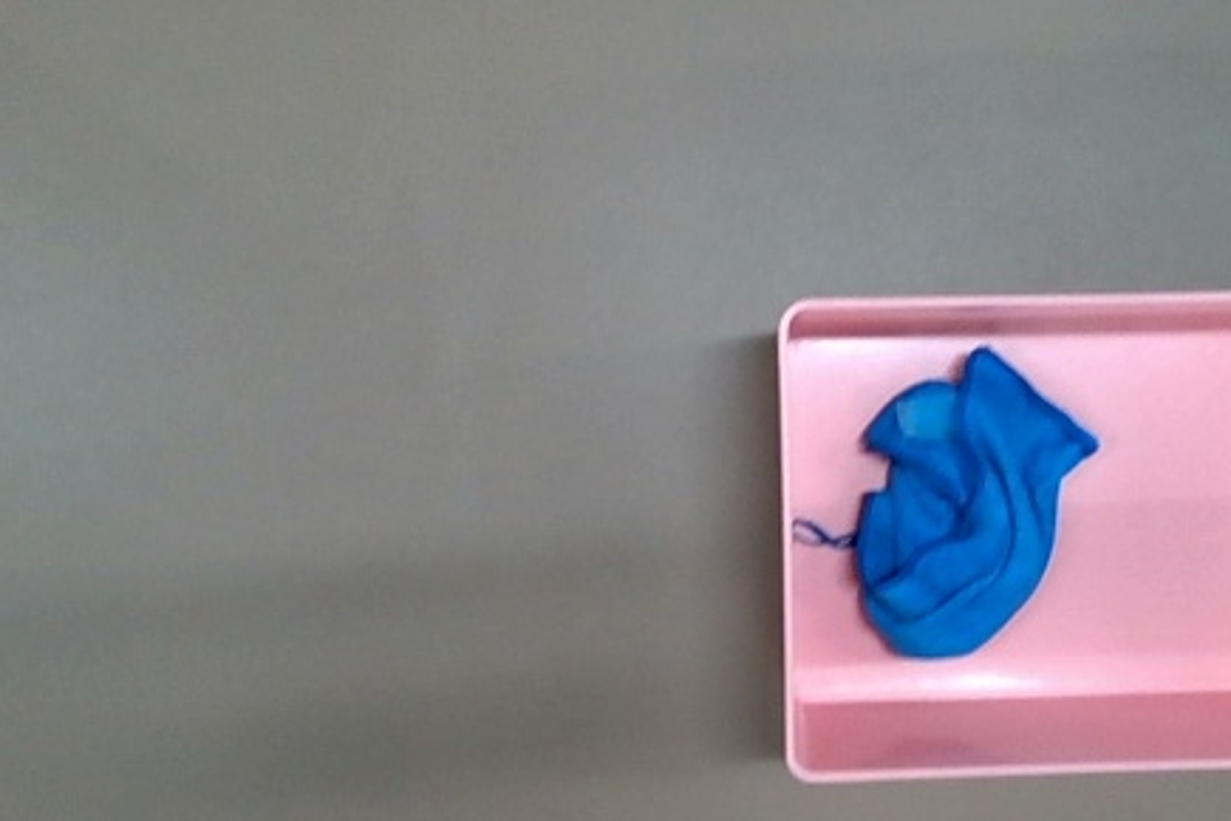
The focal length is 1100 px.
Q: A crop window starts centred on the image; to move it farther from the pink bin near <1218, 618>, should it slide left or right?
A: left
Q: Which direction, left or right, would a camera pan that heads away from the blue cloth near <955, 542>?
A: left
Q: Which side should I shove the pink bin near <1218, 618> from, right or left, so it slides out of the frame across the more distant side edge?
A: right
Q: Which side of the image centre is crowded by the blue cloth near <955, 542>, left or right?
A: right
